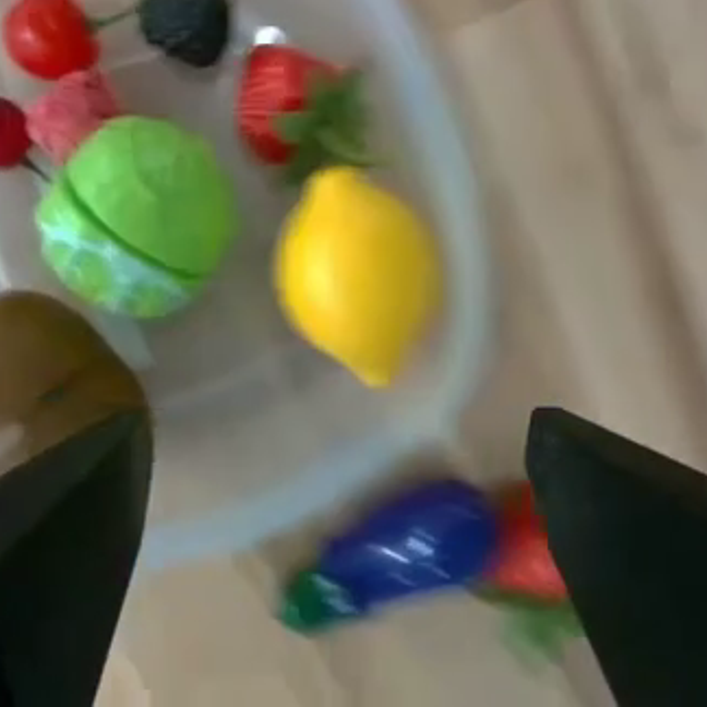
- In image terms, which way, left or right, should the gripper shift to go from the brown kiwi at (25, 378) over to the strawberry at (291, 101)?
(A) right
(B) left
- A
- On a mirror-reversed display of this view, which side of the brown kiwi at (25, 378) would the lemon at (356, 269) show up on, left or right?
(A) right
(B) left
- B
